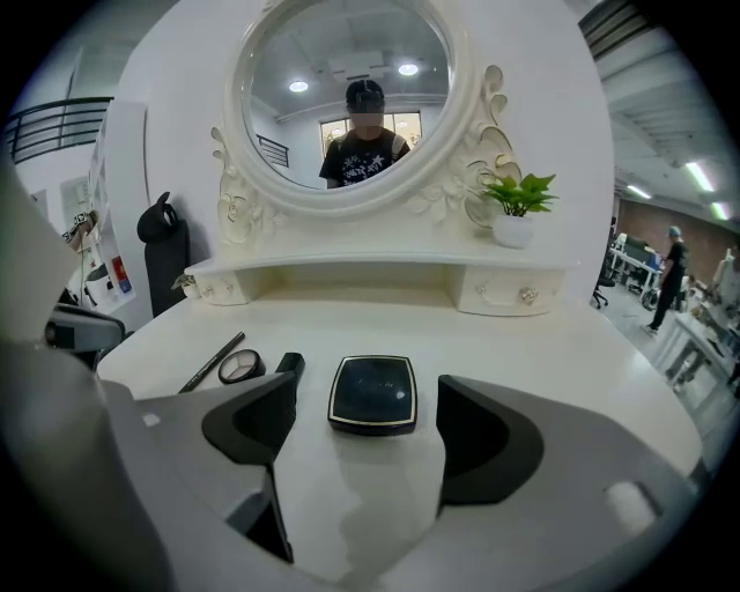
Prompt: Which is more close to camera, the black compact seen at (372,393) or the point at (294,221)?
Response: The black compact seen at (372,393).

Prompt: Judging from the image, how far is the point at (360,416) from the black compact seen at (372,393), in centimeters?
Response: 2.0 centimeters.

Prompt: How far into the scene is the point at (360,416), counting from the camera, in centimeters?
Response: 10.6 centimeters.

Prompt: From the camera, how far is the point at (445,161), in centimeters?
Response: 22.9 centimeters.

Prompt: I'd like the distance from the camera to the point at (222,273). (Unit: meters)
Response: 0.276 meters.

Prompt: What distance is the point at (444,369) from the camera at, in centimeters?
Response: 15.6 centimeters.

